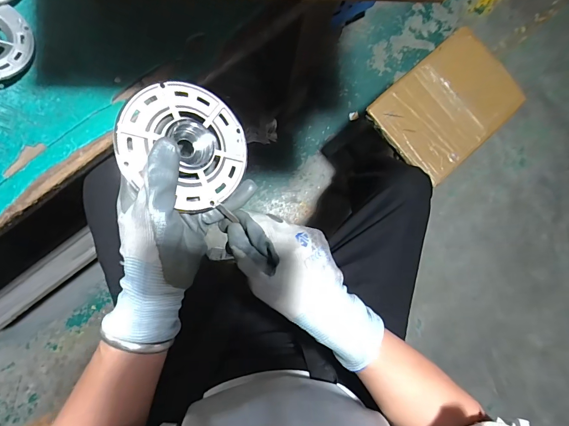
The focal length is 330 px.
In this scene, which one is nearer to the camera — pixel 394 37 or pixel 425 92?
pixel 425 92

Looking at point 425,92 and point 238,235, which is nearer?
point 238,235

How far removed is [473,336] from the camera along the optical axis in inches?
44.62

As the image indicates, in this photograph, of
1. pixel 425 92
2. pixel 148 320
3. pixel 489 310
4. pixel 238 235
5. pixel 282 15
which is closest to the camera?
pixel 148 320

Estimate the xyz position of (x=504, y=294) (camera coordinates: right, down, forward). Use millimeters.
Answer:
(773, 287, 1186)

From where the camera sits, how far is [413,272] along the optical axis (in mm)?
546

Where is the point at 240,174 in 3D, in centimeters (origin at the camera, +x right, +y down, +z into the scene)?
(-4.1, -3.6, 31.2)

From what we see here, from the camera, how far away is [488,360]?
1137mm

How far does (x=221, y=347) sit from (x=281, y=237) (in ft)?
0.739

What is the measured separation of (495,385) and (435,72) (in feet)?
3.472

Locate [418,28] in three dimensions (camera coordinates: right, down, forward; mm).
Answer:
(511, -710, 1288)

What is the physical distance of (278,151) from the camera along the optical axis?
1.134 metres

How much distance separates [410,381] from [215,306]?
0.263 metres

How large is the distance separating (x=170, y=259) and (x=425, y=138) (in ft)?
2.163

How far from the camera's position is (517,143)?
1312 millimetres

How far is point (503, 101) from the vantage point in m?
0.774

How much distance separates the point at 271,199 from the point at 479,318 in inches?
32.31

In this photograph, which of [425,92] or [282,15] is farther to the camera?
[425,92]

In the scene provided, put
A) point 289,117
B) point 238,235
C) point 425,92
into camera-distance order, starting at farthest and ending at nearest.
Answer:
point 289,117 > point 425,92 > point 238,235

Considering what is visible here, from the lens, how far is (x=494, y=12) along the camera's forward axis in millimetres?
1388

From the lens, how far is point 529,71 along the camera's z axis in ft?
4.509

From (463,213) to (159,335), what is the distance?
1.309 meters

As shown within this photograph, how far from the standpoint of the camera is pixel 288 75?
30.00 inches
